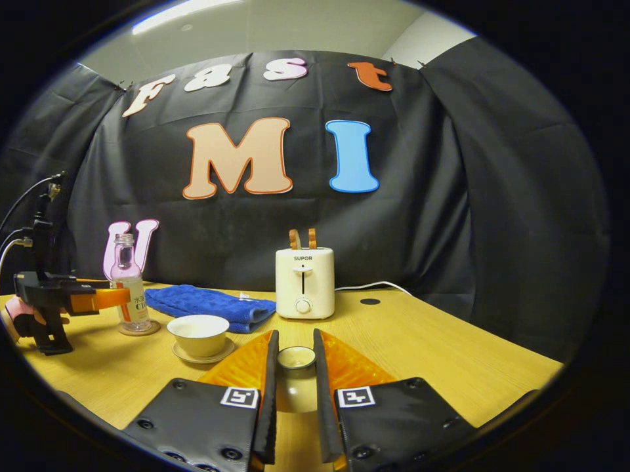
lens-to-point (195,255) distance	66.9 cm
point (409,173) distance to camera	63.8 cm
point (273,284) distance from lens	68.9 cm
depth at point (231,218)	66.3 cm
